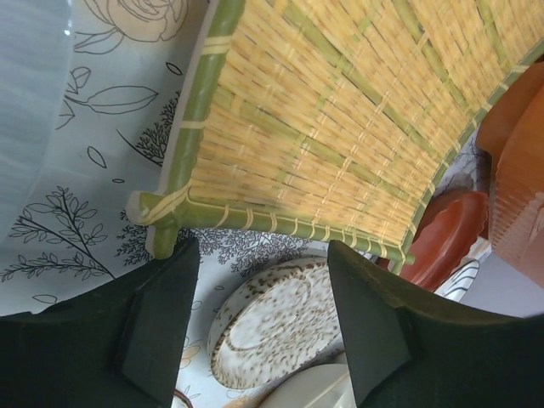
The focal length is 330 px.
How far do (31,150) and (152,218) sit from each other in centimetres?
3.5

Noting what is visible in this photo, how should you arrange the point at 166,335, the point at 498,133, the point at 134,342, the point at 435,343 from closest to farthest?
1. the point at 435,343
2. the point at 134,342
3. the point at 166,335
4. the point at 498,133

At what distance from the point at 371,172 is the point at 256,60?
4.29 inches

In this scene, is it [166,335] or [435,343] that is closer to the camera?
[435,343]

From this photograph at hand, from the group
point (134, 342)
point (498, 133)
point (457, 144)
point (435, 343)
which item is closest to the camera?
point (435, 343)

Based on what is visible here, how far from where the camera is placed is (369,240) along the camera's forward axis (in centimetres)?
22.1

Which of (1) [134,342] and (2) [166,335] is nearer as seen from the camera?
(1) [134,342]

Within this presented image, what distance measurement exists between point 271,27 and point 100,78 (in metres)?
0.054

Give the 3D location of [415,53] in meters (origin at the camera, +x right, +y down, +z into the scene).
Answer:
(0.072, -0.074, 0.160)

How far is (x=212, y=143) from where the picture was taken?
0.106 m

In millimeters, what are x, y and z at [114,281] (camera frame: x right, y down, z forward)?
(-43, 21, 94)

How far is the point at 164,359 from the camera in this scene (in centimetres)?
10.2

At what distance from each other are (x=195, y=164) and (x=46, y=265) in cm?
6.6

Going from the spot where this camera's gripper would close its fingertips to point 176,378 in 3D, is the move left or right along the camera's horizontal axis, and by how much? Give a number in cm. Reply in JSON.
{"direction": "left", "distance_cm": 3.0}

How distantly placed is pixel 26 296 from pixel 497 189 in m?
0.347

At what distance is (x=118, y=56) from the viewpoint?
0.306ft

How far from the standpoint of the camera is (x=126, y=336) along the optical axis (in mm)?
74

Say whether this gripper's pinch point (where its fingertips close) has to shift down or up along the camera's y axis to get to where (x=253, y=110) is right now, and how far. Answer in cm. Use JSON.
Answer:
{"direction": "up", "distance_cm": 5.2}

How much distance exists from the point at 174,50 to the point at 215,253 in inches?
3.69

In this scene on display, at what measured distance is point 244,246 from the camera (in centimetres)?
17.3

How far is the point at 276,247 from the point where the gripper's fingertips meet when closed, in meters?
0.042

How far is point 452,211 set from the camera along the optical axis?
333 mm

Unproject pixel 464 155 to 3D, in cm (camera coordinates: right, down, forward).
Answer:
(16.8, -4.3, 27.8)

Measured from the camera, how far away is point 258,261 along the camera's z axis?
187 millimetres

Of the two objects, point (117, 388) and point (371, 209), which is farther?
point (371, 209)

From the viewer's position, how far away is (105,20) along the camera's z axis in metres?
0.087

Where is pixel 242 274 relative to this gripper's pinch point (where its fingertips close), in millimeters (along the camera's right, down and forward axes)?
(-11, 20, 37)
